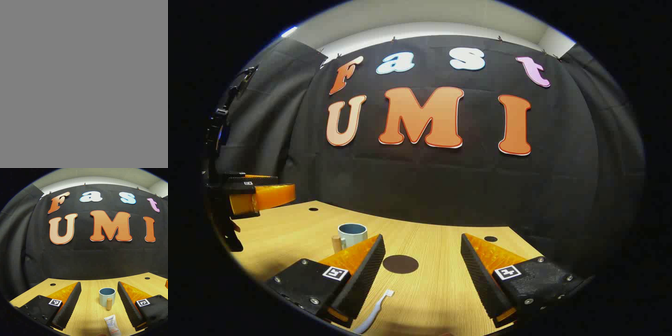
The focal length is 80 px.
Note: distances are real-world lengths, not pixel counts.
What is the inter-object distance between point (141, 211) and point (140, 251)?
1.554 ft

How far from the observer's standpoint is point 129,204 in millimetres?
524

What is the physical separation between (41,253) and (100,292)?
729 millimetres

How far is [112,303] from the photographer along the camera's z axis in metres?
0.250

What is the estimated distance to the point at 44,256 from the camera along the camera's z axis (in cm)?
73.1

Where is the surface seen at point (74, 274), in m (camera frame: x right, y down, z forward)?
(-0.093, 0.244, 0.684)

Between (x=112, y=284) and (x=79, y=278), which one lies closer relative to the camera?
(x=112, y=284)

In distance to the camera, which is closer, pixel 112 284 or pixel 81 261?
pixel 112 284

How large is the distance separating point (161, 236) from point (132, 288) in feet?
2.845

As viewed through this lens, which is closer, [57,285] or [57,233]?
[57,285]

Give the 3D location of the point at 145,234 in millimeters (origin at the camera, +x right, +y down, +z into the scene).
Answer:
(564, -197, 510)

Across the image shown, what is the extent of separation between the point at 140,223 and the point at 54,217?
2.940ft

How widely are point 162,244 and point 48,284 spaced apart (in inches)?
48.53

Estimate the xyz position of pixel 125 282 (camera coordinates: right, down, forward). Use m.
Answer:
(0.314, 0.278, 0.478)

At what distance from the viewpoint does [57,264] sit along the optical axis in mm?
708

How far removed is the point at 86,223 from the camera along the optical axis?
24.38 inches

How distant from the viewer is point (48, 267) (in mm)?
726

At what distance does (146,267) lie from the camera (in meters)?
0.535

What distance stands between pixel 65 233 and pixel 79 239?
0.530ft

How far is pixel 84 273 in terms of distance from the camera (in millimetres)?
667

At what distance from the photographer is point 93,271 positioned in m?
0.649
